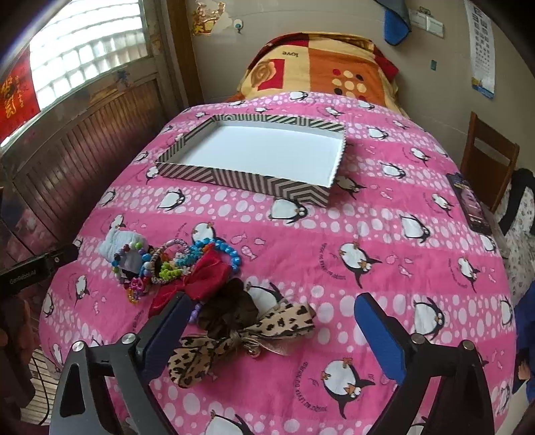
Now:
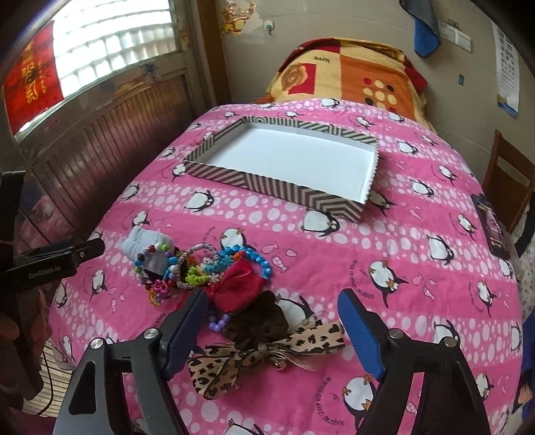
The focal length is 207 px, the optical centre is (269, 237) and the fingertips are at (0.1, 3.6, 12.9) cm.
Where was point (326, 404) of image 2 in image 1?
[306, 390]
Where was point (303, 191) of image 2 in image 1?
[269, 181]
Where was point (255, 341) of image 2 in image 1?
[227, 329]
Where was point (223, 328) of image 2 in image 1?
[196, 318]
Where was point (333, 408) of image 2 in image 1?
[314, 394]
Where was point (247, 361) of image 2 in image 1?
[220, 349]
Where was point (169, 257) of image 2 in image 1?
[142, 254]
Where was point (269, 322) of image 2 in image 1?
[239, 309]
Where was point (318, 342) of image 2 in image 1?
[287, 325]
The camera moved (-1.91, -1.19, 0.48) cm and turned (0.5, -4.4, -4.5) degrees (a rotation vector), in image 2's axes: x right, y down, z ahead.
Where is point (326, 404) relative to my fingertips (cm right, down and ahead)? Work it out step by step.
In image 1: (306, 390)
Lens distortion: too large to triangulate
Estimated depth: about 13.8 cm
Right of the camera: about 5.3 cm
Down from the camera: about 15.4 cm
From the fingertips = (right, down, depth) - fingertips = (5.3, 15.4, 13.8) - (0.1, 3.6, 12.9) = (5.2, 11.8, 0.9) cm
If I closed now, would that point be between the fingertips? no
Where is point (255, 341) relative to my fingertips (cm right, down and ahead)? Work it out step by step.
In image 1: (227, 329)
Lens distortion: too large to triangulate
Estimated depth: about 17.0 cm
Right of the camera: about -1.3 cm
Down from the camera: about 9.4 cm
From the fingertips = (right, down, depth) - fingertips = (-1.3, 9.4, 17.0) - (0.1, 3.6, 12.9) = (-1.4, 5.8, 4.1) cm
If I closed now, would that point be between the fingertips? no
